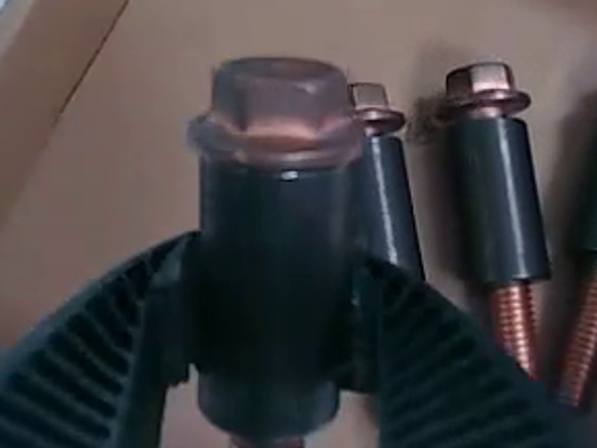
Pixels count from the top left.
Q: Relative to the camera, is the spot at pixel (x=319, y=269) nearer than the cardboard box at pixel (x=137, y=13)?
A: yes
